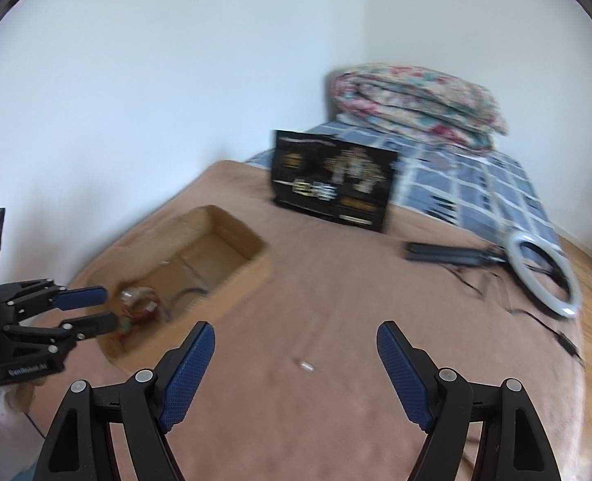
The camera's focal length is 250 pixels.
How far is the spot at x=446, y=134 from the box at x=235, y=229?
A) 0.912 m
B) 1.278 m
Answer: A)
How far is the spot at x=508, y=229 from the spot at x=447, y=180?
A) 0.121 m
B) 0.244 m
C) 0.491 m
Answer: B)
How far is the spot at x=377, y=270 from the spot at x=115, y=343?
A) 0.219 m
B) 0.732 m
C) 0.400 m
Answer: C)
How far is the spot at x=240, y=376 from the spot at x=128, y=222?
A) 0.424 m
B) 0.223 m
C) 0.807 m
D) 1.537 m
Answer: A)
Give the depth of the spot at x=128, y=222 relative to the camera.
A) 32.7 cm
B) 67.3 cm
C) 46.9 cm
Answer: C)
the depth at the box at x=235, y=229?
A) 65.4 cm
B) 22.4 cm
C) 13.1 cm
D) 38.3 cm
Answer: D)
